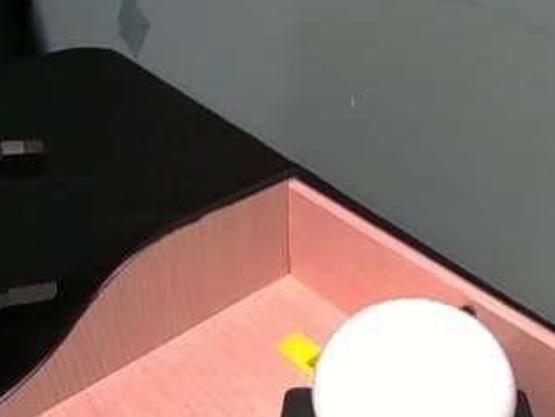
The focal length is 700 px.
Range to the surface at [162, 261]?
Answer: The camera is 0.293 meters from the surface at [162, 261].
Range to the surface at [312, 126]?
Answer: The camera is 0.578 meters from the surface at [312, 126].
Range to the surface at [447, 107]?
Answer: The camera is 0.446 meters from the surface at [447, 107].
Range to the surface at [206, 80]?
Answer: The camera is 0.690 meters from the surface at [206, 80].
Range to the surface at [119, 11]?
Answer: The camera is 0.779 meters from the surface at [119, 11].
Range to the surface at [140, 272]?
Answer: The camera is 0.288 meters from the surface at [140, 272].
